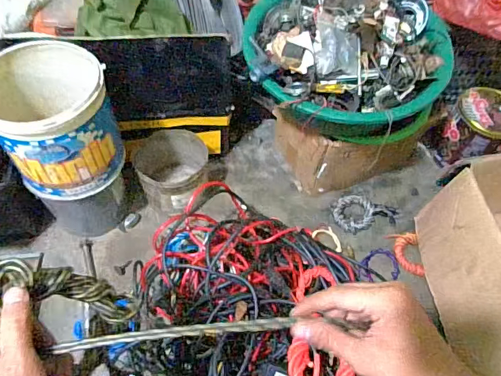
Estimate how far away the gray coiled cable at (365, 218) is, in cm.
89.3
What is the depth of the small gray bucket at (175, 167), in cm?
86.3
